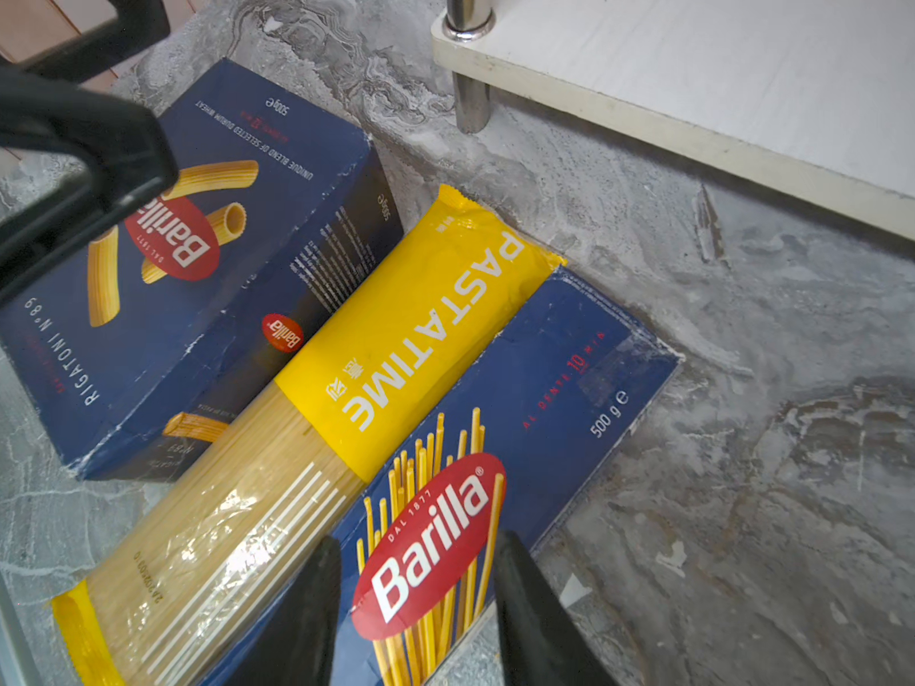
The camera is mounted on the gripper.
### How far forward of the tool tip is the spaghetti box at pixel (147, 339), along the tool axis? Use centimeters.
Approx. 10.1 cm.

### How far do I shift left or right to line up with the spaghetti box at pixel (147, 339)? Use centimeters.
For the spaghetti box at pixel (147, 339): 12.3 cm to the left.

